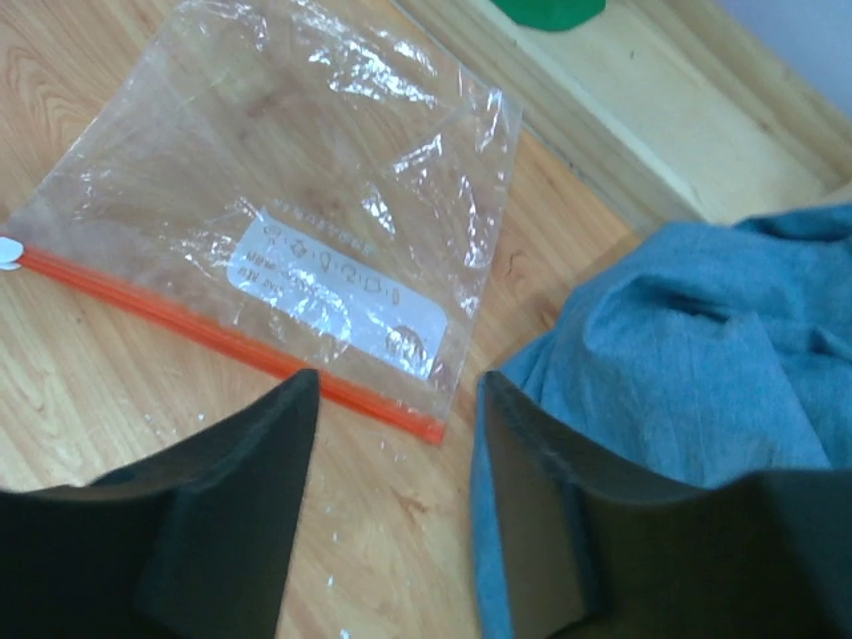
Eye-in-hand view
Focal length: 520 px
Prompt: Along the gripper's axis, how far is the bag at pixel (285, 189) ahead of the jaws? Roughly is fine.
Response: 20 cm

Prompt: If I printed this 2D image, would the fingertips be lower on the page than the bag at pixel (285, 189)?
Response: yes

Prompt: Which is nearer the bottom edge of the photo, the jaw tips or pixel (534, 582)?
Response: pixel (534, 582)

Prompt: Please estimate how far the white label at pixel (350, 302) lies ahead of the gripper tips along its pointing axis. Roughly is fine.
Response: 13 cm

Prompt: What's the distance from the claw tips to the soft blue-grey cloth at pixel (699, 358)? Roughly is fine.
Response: 14 cm

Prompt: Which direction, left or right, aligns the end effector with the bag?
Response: left

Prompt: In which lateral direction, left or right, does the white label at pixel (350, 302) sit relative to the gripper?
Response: left

